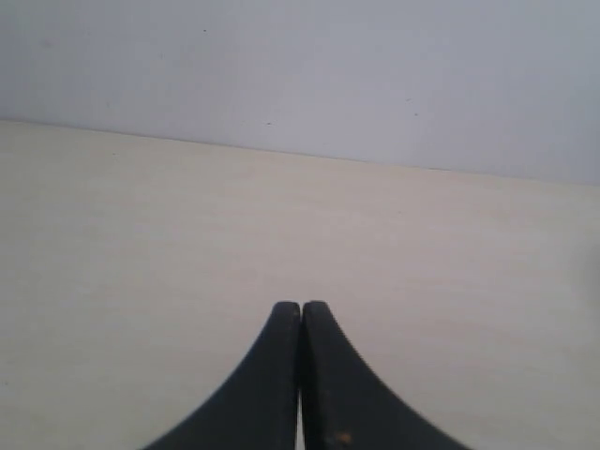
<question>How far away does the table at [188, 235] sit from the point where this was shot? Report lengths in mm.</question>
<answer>500 mm from the camera.</answer>
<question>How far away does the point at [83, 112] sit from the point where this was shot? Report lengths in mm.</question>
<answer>719 mm from the camera.</answer>
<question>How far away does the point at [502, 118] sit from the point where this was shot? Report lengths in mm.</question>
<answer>633 mm from the camera.</answer>
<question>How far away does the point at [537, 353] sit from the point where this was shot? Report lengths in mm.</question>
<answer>386 mm from the camera.</answer>
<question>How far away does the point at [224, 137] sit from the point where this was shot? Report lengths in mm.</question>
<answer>710 mm from the camera.</answer>
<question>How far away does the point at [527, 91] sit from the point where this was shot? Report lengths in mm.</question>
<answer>606 mm from the camera.</answer>
